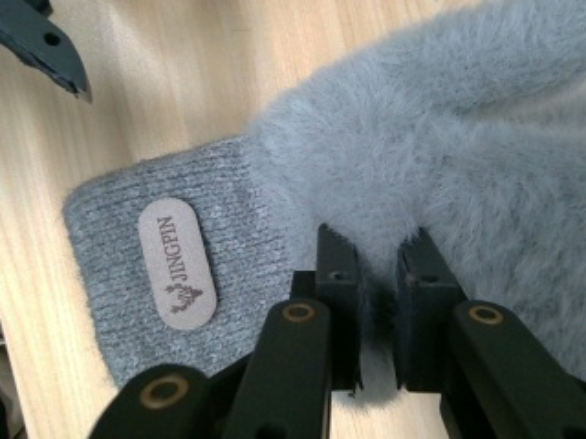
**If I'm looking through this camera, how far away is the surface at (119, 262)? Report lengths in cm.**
9.7

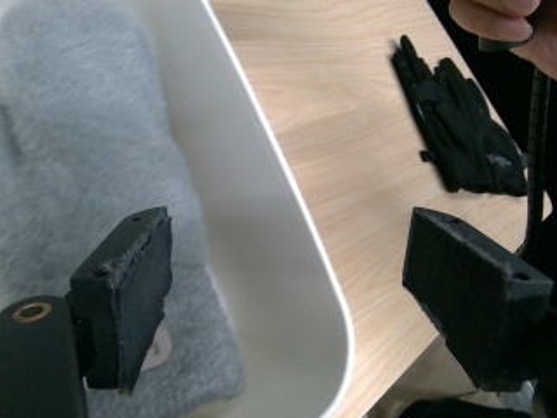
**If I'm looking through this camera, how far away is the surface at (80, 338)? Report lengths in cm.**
6.0

